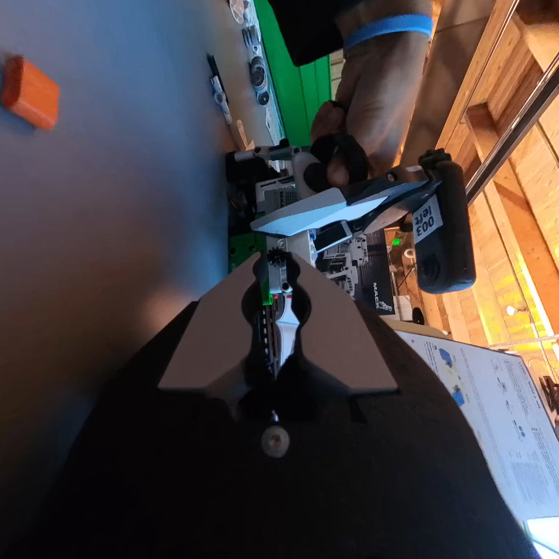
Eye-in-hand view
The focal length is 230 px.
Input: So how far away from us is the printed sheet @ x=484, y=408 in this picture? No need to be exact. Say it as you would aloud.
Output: eighteen inches
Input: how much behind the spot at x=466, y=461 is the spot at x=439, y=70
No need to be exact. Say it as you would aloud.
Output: one hundred thirty-eight inches
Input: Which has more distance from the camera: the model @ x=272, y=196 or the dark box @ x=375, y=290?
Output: the dark box
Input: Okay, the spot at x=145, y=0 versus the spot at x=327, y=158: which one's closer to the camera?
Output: the spot at x=145, y=0
